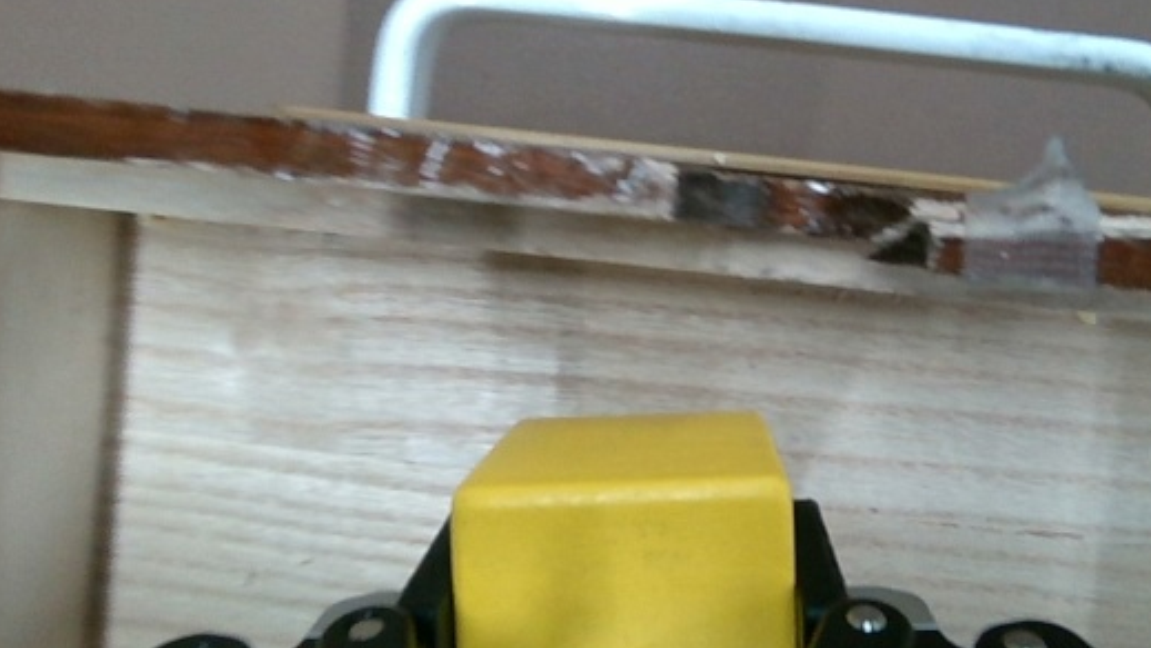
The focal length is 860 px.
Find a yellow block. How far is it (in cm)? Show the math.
Location: (626, 555)
Edges: (455, 593), (792, 582)
Size in the image = sqrt((792 - 455)**2 + (593 - 582)**2) = 337 px
True size ~ 4.9 cm
Distance = focal length * true size / size in the image = 860 * 4.9 / 337 = 12.5 cm
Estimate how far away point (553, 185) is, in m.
0.130
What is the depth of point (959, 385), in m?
0.200
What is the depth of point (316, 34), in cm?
30.9
